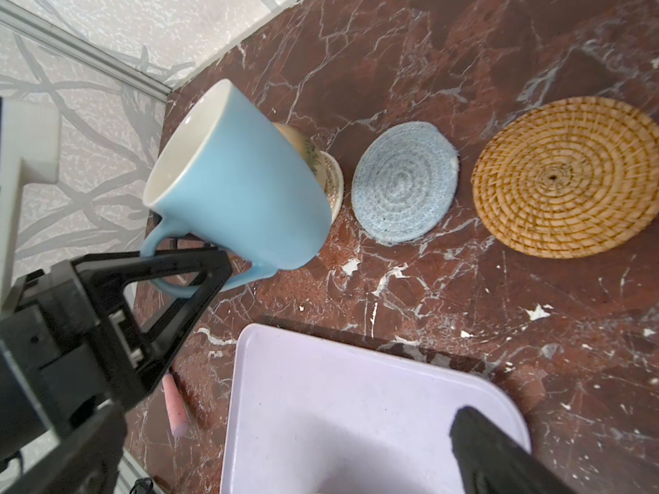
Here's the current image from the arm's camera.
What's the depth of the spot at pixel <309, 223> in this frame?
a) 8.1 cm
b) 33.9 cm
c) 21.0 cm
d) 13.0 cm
c
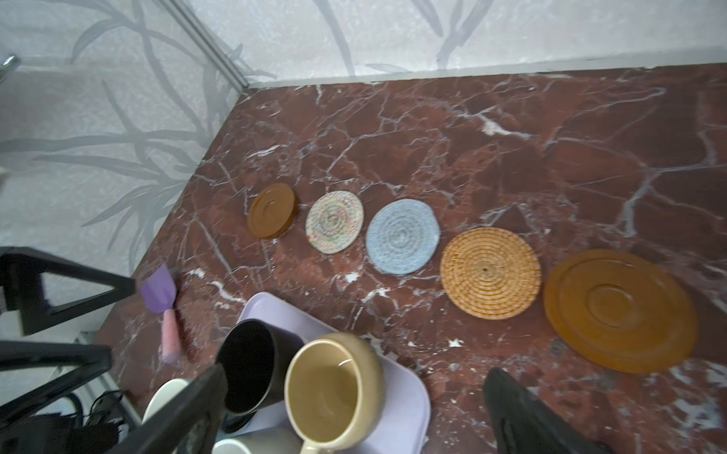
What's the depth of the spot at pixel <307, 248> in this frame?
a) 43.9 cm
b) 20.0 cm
a
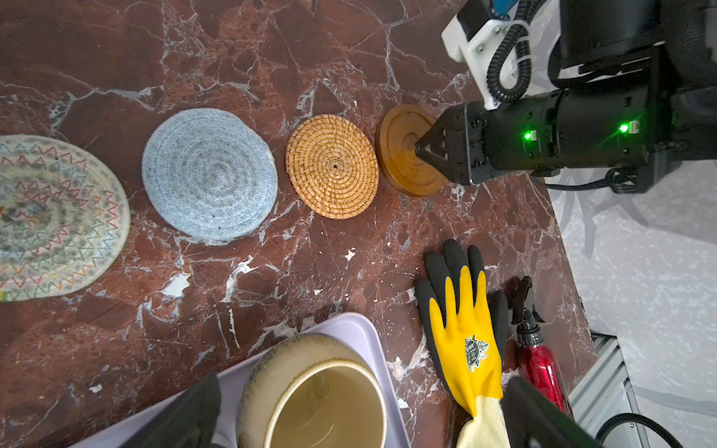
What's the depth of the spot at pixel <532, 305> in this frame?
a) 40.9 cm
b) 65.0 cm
a
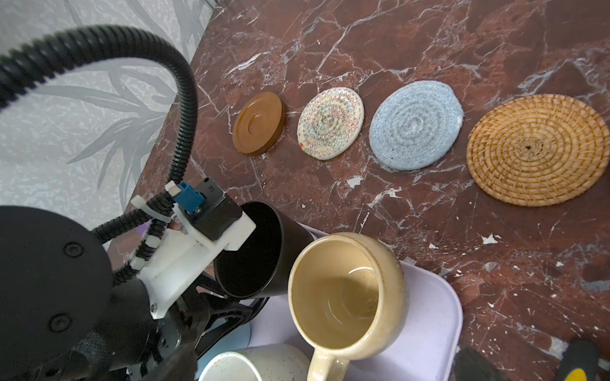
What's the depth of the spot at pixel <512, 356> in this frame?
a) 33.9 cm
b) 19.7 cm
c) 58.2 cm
b
